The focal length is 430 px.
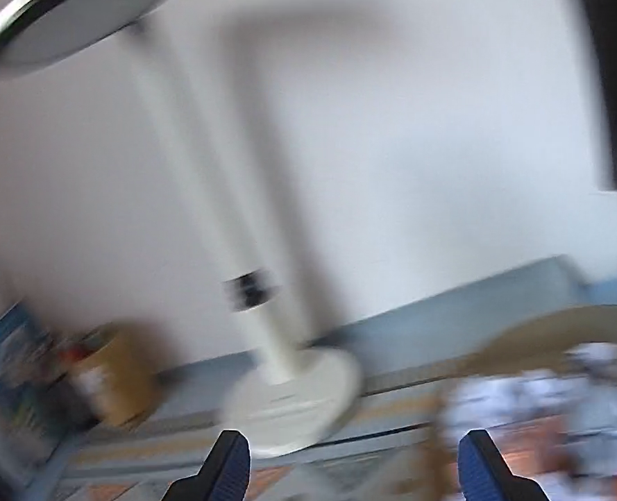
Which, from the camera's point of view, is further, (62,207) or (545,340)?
(62,207)

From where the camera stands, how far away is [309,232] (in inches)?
18.80

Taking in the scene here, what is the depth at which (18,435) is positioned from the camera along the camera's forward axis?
18.70 inches

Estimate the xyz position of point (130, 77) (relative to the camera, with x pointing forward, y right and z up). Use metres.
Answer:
(0.428, -0.201, 0.202)

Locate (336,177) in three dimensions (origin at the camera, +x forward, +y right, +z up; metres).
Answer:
(0.450, 0.029, 0.078)

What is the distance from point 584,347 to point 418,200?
0.230m

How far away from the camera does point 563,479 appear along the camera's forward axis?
0.567ft

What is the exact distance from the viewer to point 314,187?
1.499 ft

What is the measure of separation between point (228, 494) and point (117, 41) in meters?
0.486

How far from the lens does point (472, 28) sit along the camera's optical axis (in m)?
0.367

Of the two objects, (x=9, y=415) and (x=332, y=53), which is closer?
(x=332, y=53)

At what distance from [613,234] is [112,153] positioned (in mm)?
601

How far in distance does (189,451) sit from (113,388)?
0.142 meters

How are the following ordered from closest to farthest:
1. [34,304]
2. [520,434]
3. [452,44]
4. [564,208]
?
[520,434] < [452,44] < [564,208] < [34,304]

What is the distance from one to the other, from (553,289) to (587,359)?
0.170m

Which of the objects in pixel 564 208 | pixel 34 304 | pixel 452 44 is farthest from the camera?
pixel 34 304

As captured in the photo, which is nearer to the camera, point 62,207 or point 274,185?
point 274,185

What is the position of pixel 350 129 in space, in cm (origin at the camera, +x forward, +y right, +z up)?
(42.8, 4.1, 12.6)

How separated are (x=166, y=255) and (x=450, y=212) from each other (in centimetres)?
33.5

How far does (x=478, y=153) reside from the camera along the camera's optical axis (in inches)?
16.41

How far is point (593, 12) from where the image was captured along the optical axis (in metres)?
0.261

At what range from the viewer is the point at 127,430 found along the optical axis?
50.6cm

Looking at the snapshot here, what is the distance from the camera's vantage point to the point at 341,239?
476 millimetres
